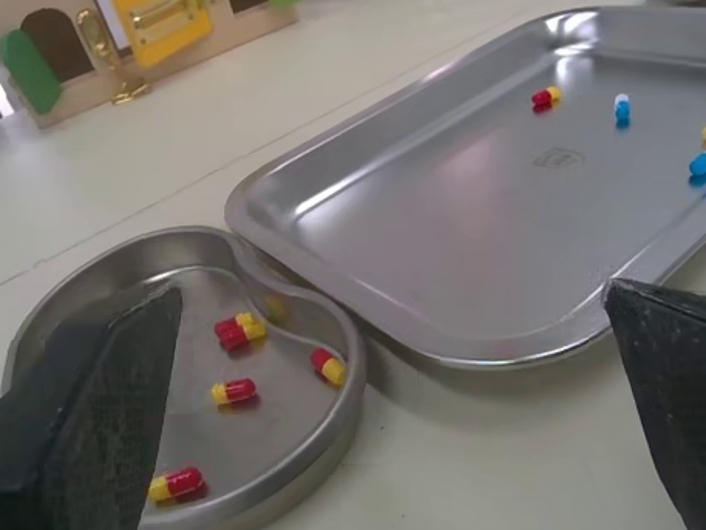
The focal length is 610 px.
How far away from the viewer does the surface at (527, 56) sit (mm)? Answer in JSON.

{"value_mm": 412}

How far away from the viewer does the surface at (326, 496) sit (mm)? Answer in JSON.

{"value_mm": 183}

How far away from the viewer does the surface at (666, 465) sit (mm)? Answer in JSON.

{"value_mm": 87}

How far away from the viewer does the surface at (702, 348) sit (mm)? Answer in JSON.

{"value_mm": 77}

How far away from the viewer does the surface at (665, 473) sit (mm)? Answer in JSON.

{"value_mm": 87}

